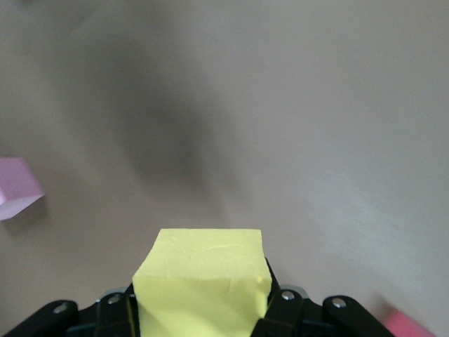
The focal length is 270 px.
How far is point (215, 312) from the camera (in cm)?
11.2
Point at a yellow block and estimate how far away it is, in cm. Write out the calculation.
Pixel: (201, 282)
Opposite edges: (132, 282), (271, 282)
Size in the image = 271 - 132 = 139 px
True size ≈ 5.9 cm
Depth = focal length * true size / size in the image = 270 * 5.9 / 139 = 11.5 cm
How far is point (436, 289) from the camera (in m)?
0.305
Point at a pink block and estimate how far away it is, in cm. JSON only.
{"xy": [398, 323], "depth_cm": 31.2}
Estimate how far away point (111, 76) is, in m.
0.338
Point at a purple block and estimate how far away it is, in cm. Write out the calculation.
Pixel: (21, 189)
Opposite edges: (22, 158), (22, 210)
Size in the image = 210 - 158 = 52 px
True size ≈ 6.8 cm
Depth = focal length * true size / size in the image = 270 * 6.8 / 52 = 35.3 cm
